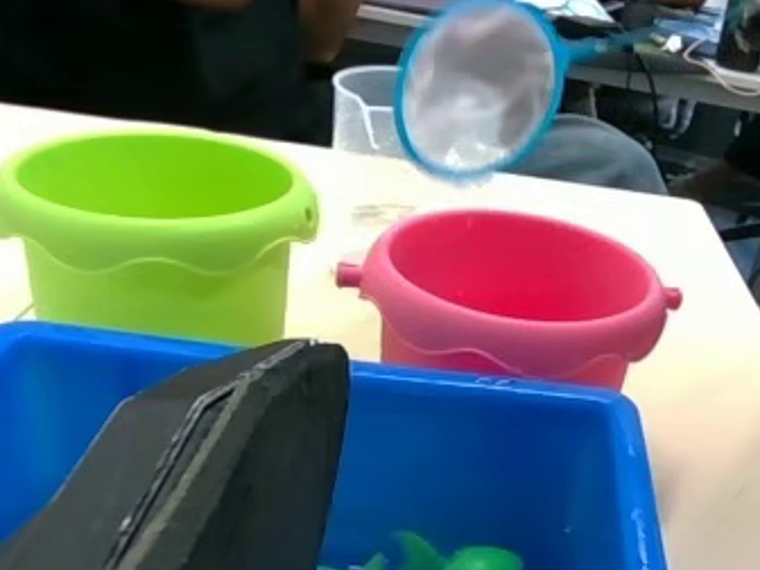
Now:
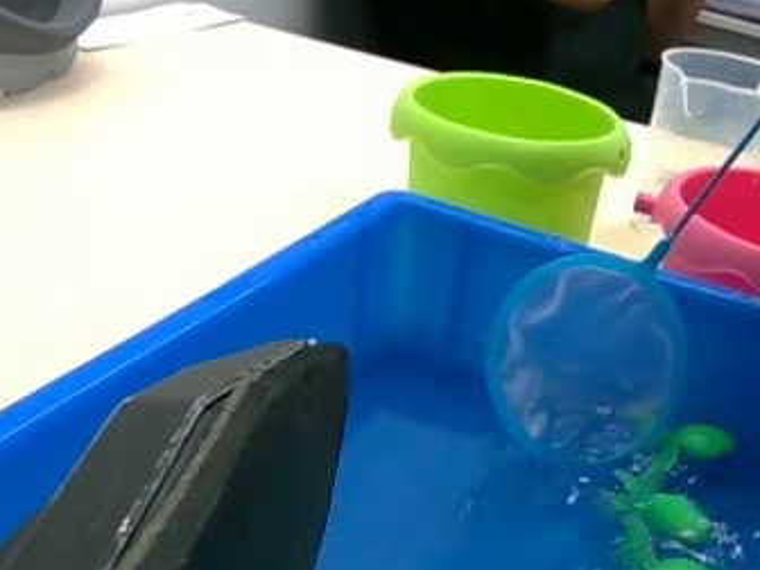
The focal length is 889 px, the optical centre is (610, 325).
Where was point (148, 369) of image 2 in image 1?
out of view
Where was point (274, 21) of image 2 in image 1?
out of view
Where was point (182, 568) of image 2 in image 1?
on the gripper
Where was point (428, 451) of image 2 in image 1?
out of view
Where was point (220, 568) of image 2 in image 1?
on the gripper
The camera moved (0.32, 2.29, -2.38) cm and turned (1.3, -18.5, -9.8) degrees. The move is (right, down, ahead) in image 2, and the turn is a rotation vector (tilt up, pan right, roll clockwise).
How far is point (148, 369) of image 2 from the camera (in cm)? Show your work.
Same point in image 1: out of view, so can't triangulate
Estimated depth ~ 20.8 cm
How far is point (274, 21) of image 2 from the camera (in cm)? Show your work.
Same point in image 1: out of view, so can't triangulate
Estimated depth ~ 88.3 cm
